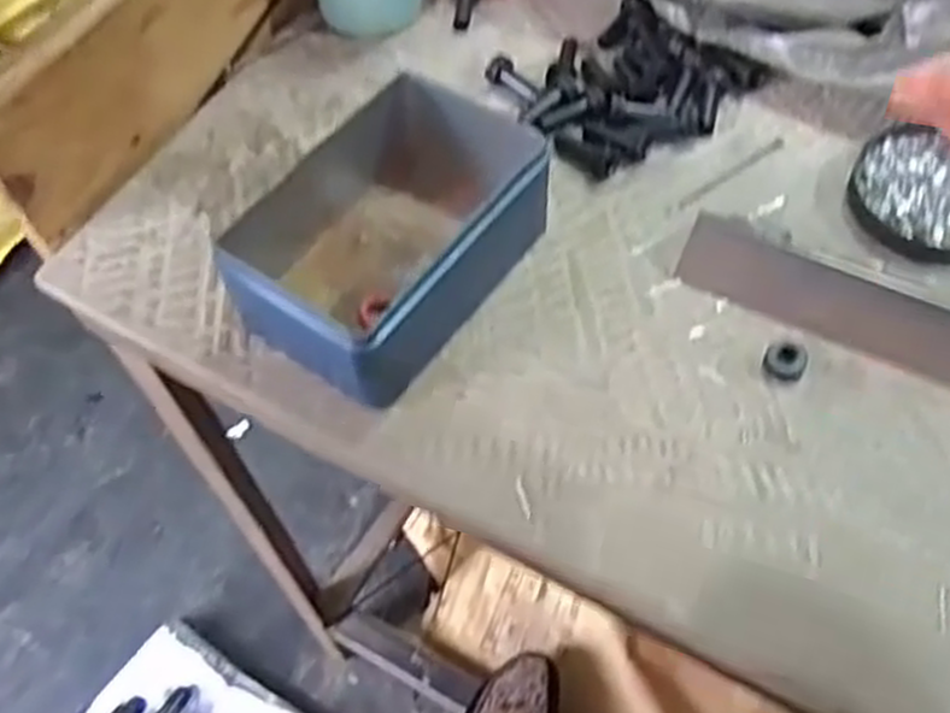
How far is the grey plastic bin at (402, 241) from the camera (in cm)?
47.4
